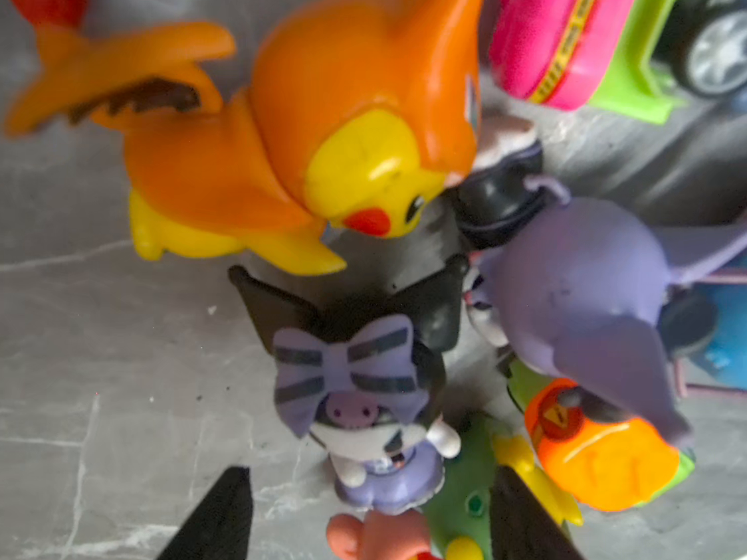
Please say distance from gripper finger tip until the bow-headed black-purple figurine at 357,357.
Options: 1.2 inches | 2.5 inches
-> 1.2 inches
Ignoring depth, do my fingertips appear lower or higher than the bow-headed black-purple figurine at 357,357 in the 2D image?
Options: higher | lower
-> lower
